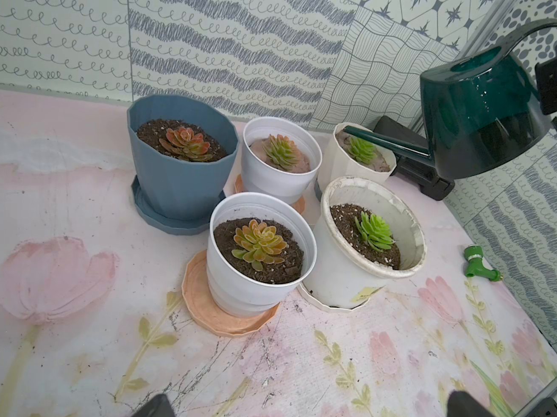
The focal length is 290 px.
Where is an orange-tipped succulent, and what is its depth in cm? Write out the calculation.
Location: (257, 238)
Edge pixels: (233, 238), (281, 252)
Span in pixels = sqrt((281 - 233)**2 + (252 - 238)**2) = 50 px
True span ~ 5.7 cm
Distance = focal length * true span / span in pixels = 290 * 5.7 / 50 = 33.1 cm
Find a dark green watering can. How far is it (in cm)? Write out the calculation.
Location: (483, 117)
Edge pixels: (446, 64), (494, 167)
Span in pixels = sqrt((494 - 446)**2 + (167 - 64)**2) = 114 px
True span ~ 16.5 cm
Distance = focal length * true span / span in pixels = 290 * 16.5 / 114 = 42.0 cm
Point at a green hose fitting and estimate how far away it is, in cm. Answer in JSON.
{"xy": [472, 255], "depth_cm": 68.7}
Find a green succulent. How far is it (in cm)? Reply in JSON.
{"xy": [373, 228], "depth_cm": 41.6}
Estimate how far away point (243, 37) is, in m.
0.55
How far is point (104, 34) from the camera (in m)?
0.47
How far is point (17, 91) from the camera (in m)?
0.47
